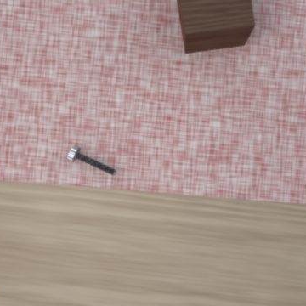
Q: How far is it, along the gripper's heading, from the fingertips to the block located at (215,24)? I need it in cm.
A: 25.5 centimeters
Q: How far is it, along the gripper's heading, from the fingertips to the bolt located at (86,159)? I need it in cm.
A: 22.9 centimeters
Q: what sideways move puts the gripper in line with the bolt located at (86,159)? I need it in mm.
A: left: 103 millimeters
